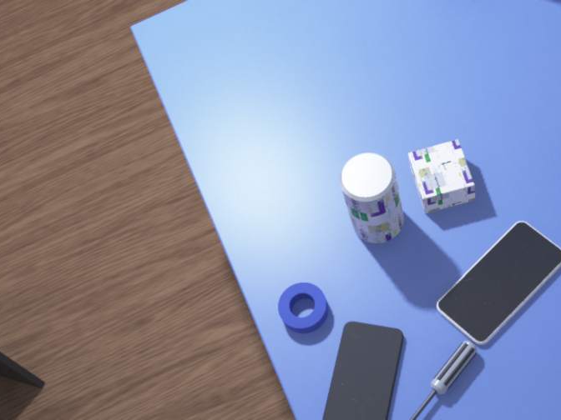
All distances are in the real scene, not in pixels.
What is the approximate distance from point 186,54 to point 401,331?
54.2cm

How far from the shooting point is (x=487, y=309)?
107.6 cm

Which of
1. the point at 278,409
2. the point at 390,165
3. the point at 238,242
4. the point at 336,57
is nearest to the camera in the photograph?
the point at 390,165

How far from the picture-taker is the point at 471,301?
1.085m

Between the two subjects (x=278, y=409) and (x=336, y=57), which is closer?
(x=336, y=57)

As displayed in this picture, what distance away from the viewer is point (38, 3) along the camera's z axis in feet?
7.752

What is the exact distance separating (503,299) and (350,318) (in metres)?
0.185

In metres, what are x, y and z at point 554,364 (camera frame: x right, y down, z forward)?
(0.313, 0.177, 1.038)

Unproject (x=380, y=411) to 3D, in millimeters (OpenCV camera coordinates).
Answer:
(114, 231, 1047)

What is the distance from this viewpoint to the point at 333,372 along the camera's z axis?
1080 mm

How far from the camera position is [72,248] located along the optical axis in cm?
200.1

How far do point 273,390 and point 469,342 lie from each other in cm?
77.0

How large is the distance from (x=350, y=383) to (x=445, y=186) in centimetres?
26.9

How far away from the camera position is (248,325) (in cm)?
183.3

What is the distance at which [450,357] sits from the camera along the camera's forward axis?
1054mm

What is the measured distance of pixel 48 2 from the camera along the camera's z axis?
7.737ft

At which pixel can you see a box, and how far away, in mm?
(442,176), 1133 mm

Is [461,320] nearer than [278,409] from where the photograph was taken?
Yes
